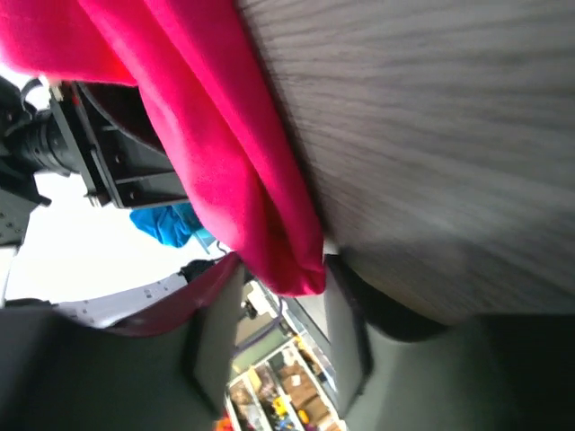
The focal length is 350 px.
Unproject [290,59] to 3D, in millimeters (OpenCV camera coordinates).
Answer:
(0, -36, 82)

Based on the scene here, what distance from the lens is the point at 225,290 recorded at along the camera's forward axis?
9.9 cm

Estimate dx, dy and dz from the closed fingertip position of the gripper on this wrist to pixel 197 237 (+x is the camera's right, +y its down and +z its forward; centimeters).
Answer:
(-17.9, 2.6, 54.9)

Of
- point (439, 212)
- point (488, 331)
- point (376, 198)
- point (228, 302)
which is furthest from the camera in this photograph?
point (228, 302)

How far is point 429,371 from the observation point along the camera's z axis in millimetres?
44

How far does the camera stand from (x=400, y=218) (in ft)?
0.259

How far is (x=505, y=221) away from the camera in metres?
0.050

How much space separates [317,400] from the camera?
385.7 centimetres

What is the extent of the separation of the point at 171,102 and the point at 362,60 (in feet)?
0.193

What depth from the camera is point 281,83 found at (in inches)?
3.71

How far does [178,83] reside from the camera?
0.094 meters

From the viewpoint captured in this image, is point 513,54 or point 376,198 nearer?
point 513,54

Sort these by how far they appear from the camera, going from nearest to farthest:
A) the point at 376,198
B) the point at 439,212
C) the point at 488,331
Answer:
the point at 488,331, the point at 439,212, the point at 376,198

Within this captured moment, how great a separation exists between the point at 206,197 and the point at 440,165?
7.8cm

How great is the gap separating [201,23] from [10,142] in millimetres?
299

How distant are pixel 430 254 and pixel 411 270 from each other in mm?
15

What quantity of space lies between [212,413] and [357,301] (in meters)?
0.045

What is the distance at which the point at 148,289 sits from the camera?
1.841 ft

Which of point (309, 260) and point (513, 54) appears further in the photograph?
point (309, 260)

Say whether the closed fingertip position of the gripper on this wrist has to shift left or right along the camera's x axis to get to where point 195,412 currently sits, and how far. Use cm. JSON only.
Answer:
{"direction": "left", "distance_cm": 1.8}

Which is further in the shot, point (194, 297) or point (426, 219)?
point (194, 297)

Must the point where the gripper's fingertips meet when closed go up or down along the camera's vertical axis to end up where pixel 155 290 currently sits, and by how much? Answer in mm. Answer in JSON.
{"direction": "down", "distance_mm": 104}

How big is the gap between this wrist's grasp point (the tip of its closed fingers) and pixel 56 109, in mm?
205

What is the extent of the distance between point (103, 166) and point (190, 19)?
21.1 cm

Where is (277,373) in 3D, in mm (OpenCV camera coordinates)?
(-142, 1916, 4226)

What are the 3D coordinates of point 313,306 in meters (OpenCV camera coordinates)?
(0.023, 0.089, 0.340)

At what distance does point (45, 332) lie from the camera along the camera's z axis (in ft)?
0.110
